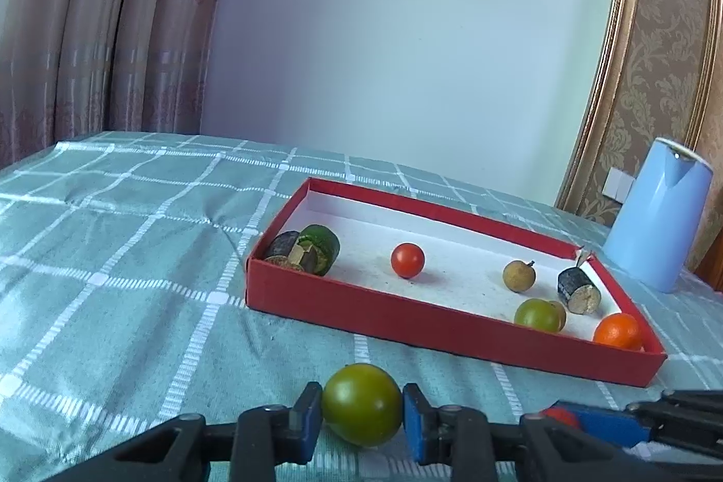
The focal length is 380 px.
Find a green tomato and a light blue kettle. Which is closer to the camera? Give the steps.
Green tomato: at (362, 403), depth ≈ 13.6 cm
Light blue kettle: at (657, 213), depth ≈ 44.9 cm
Depths: 13.6 < 44.9
Answer: green tomato
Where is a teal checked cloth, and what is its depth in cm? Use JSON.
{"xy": [92, 260], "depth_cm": 22.3}
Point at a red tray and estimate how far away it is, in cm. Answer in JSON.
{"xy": [426, 326], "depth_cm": 21.7}
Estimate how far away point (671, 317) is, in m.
0.387
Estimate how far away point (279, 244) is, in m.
0.228
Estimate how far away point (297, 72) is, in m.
1.046
